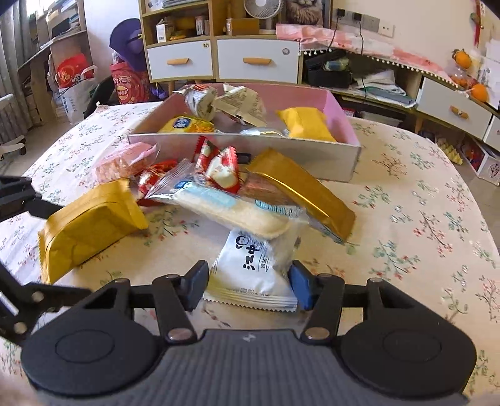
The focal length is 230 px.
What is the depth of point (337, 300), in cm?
7.3
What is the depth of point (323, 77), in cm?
81.5
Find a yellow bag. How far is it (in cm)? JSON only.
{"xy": [106, 213], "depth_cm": 15.7}
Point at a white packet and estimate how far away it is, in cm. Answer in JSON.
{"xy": [249, 274], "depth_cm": 13.1}
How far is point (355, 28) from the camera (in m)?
0.780
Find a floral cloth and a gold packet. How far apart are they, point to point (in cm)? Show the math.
Floral cloth: at (421, 234), depth ≈ 18.2 cm
Gold packet: at (289, 176), depth ≈ 19.0 cm
Offset in the image plane ≈ 14.6 cm
Depth offset = 19.0 − 18.2 = 0.8 cm
Straight-line distance = √(offset in the image plane² + depth offset²) = √(14.6² + 0.8²) = 14.6 cm
